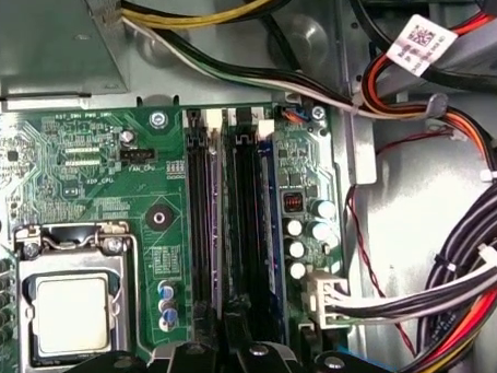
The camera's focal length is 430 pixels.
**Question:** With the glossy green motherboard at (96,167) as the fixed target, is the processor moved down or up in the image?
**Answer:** up

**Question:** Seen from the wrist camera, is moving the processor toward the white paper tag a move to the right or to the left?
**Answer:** right

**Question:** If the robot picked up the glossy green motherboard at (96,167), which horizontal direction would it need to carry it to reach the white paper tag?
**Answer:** right

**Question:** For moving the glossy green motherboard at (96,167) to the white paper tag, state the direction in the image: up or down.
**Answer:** up

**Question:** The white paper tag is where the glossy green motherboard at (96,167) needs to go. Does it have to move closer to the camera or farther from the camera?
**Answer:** closer

